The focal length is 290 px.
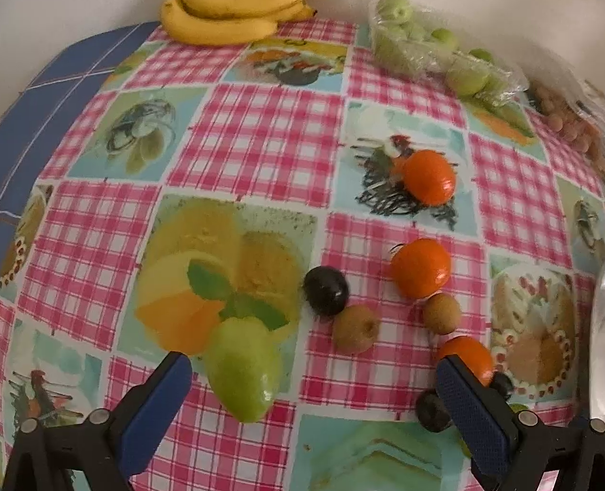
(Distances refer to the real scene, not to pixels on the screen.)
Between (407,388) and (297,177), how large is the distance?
159 millimetres

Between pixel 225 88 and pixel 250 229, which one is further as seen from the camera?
pixel 225 88

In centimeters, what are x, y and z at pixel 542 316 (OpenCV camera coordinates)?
(19.2, 5.3, 17.2)

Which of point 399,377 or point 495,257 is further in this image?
point 495,257

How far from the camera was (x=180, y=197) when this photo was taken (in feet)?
0.640

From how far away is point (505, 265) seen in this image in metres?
0.187

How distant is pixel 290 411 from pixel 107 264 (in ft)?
0.515

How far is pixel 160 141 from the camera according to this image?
0.710 ft

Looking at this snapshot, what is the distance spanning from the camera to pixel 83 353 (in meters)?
0.147

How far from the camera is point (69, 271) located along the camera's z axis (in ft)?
0.555

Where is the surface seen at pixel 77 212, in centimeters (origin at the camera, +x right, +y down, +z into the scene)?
(-18.6, -3.1, 18.9)

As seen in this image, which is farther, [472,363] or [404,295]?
[404,295]

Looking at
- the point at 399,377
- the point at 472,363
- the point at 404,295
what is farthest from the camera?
the point at 404,295

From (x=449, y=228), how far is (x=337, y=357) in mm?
123

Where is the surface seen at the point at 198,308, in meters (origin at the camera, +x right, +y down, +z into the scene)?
(-0.063, 0.037, 0.166)

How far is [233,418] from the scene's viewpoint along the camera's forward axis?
141mm

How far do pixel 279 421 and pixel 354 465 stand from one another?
5.3cm

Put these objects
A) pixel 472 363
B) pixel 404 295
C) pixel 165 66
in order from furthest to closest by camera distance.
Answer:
1. pixel 165 66
2. pixel 404 295
3. pixel 472 363

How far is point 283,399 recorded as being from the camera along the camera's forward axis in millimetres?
148

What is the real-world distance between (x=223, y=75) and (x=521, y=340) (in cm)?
35.2

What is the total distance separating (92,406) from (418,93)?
15.14 inches

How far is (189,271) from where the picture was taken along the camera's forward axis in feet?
0.574

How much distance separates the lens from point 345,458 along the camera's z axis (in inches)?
5.26
